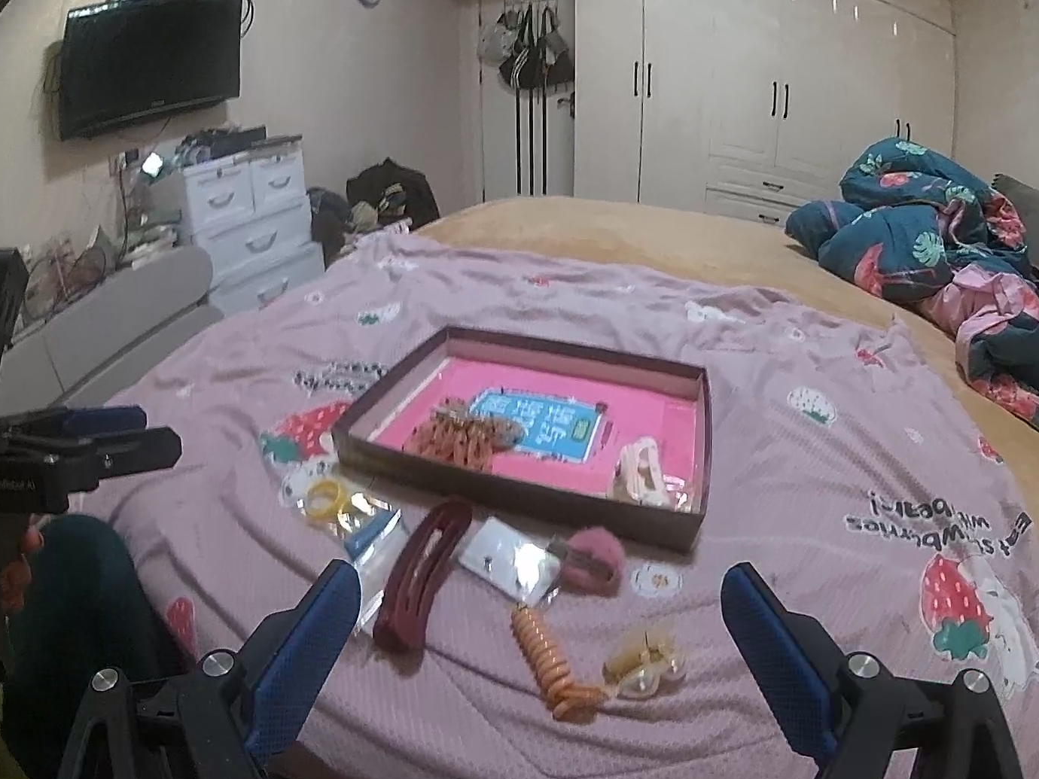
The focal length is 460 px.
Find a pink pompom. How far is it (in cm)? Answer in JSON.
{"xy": [589, 545], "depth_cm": 28.3}
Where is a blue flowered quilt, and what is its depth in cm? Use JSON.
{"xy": [903, 249], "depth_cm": 82.1}
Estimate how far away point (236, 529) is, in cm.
31.0
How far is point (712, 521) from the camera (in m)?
0.34
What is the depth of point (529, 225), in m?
1.19
